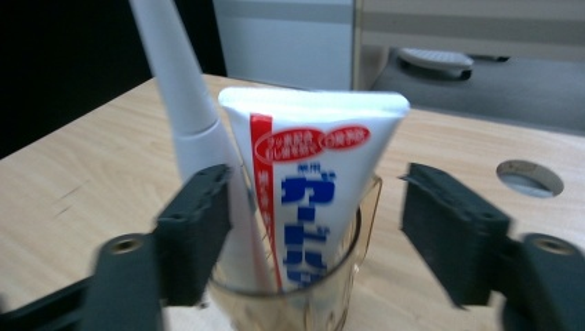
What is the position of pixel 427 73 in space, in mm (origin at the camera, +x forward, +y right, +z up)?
(1630, 737, 500)

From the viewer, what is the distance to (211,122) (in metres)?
0.112

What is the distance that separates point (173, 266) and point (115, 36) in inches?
55.65

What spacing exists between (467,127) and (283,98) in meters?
0.317

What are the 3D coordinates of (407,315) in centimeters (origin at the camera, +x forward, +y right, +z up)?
(18.9, 7.4, -9.5)

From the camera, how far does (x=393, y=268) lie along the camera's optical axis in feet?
0.703

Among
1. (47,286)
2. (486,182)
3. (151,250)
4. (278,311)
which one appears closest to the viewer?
(151,250)

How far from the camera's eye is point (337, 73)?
4.501 ft

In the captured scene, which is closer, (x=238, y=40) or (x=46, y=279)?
(x=46, y=279)

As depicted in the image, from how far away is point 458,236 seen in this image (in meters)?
0.069

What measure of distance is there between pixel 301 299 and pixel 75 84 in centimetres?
132.0

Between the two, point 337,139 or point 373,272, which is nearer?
point 337,139

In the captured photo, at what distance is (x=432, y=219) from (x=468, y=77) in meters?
1.776

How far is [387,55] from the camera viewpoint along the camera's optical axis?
171.7 cm

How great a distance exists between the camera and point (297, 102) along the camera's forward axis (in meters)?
0.084

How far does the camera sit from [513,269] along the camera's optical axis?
6.2cm

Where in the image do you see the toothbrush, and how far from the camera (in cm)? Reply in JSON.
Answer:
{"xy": [181, 88], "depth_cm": 10.2}

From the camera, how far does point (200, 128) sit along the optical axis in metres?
0.108
